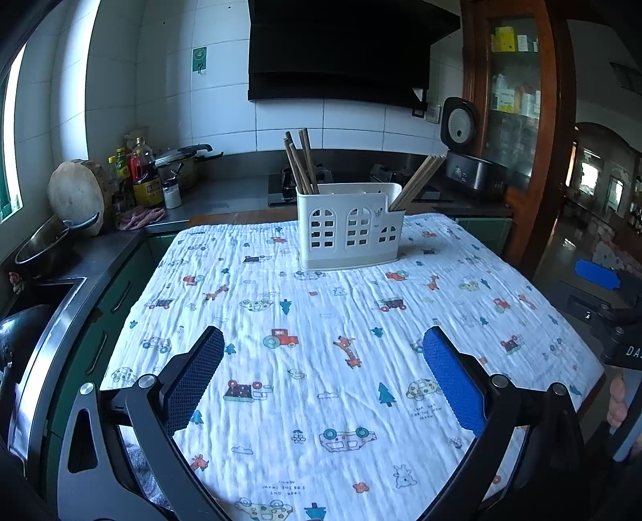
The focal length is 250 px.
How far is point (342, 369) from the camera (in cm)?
27.4
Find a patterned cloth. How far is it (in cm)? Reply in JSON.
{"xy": [324, 414], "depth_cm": 22.3}
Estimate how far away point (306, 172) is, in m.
0.354
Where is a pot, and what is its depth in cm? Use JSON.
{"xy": [185, 154], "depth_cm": 87.2}
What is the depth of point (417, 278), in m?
0.429
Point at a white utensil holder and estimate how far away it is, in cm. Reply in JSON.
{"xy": [346, 225], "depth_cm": 41.3}
